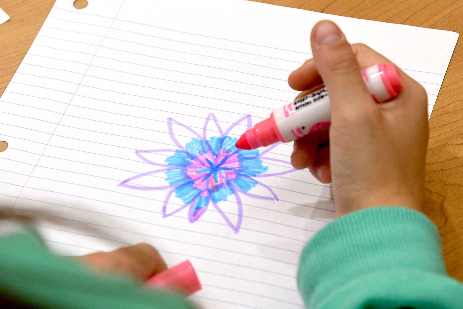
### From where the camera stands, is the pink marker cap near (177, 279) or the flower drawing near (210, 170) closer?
pink marker cap

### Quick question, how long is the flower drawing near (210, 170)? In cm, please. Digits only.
8.8

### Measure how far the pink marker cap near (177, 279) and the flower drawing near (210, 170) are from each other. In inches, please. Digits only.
2.7

